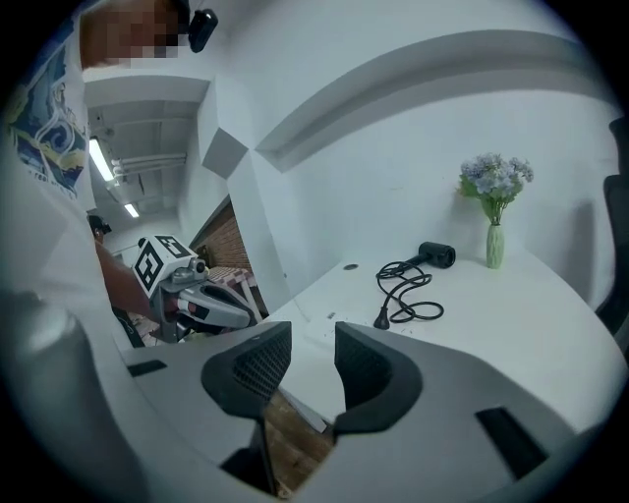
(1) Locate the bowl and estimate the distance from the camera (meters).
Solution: no bowl in this image
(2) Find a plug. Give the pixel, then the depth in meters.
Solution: (381, 319), 0.23 m
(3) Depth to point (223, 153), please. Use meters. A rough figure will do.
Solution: 0.75
